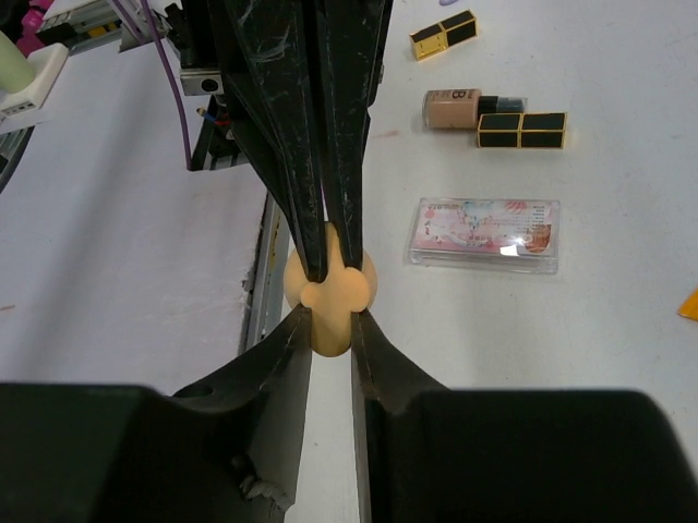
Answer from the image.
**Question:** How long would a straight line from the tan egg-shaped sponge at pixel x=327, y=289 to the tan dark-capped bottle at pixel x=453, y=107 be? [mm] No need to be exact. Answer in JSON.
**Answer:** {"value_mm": 337}

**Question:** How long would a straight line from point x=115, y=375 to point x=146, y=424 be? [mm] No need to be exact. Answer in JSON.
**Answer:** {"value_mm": 439}

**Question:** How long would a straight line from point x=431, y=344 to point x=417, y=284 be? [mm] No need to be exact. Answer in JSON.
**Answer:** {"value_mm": 54}

